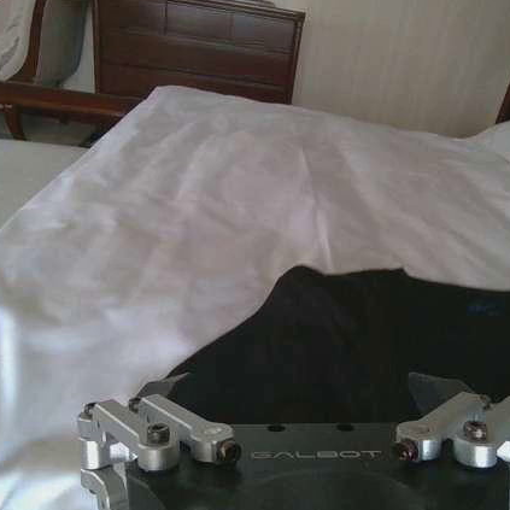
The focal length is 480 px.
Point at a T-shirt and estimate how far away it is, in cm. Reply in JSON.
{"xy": [328, 352], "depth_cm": 40.1}
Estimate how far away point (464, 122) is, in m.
3.373
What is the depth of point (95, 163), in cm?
82.0
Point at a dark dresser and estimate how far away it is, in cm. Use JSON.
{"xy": [159, 35], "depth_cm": 260.4}
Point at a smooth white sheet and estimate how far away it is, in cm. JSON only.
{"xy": [168, 232], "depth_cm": 59.6}
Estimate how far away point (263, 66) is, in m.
2.714
